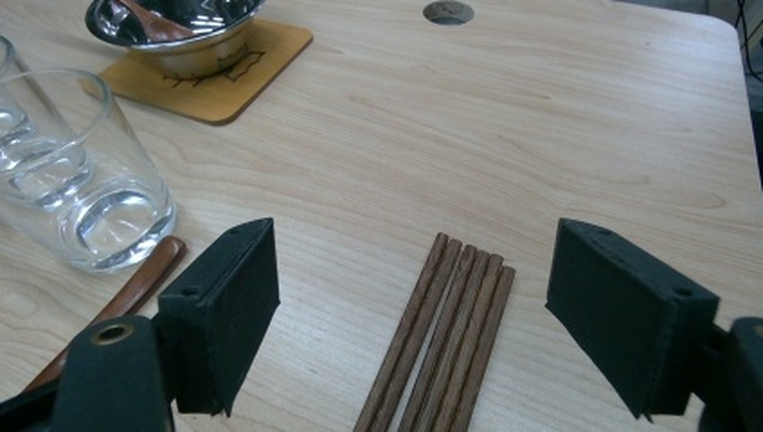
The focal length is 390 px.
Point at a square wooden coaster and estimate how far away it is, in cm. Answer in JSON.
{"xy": [213, 98], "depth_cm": 30.2}
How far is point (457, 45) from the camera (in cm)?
34.4
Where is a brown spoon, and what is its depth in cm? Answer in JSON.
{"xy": [162, 29], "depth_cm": 30.9}
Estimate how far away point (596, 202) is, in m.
0.24
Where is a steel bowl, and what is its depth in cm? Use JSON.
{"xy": [197, 56], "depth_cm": 29.1}
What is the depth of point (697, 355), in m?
0.07
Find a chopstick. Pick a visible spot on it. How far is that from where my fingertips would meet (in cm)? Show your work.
Where the fingertips would meet: at (411, 238), depth: about 11.2 cm
Chopstick: at (456, 355), depth: about 18.1 cm
Forward = object depth - fingertip depth = 18.1 - 11.2 = 6.9 cm
Right of the fingertips: about 2.6 cm
Down from the fingertips: about 5.8 cm
Total distance = sqrt(forward^2 + right^2 + down^2) = sqrt(6.9^2 + 2.6^2 + 5.8^2) = 9.4 cm
